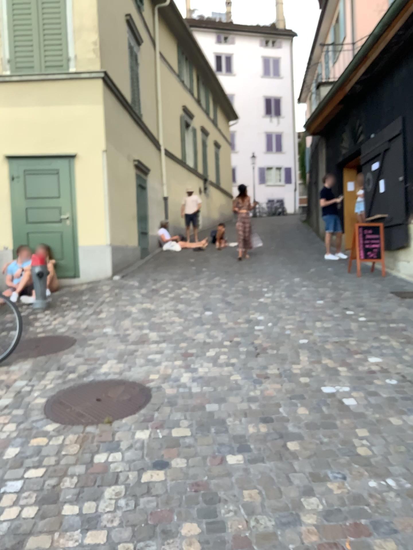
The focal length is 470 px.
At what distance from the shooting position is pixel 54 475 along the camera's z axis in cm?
238

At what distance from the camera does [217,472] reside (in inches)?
93.1

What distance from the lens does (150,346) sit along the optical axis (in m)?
4.43

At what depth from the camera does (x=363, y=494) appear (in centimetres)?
217

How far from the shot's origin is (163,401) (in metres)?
3.19

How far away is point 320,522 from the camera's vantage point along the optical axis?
198cm

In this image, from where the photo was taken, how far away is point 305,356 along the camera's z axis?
4.00 meters

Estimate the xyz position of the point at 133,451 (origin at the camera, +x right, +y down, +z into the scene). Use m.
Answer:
(-0.40, 1.01, 2.58)

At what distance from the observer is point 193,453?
8.34 ft

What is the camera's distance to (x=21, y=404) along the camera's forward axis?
3.23 metres

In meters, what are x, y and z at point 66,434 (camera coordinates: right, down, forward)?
(-0.83, 0.99, 2.80)

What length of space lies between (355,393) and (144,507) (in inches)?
69.5

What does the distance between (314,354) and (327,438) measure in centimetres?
141

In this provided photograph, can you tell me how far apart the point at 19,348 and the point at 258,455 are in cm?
278

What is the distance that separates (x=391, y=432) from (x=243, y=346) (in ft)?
5.85

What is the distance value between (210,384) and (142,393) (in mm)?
509

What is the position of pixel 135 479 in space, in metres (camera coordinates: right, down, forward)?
(-0.35, 1.05, 2.33)
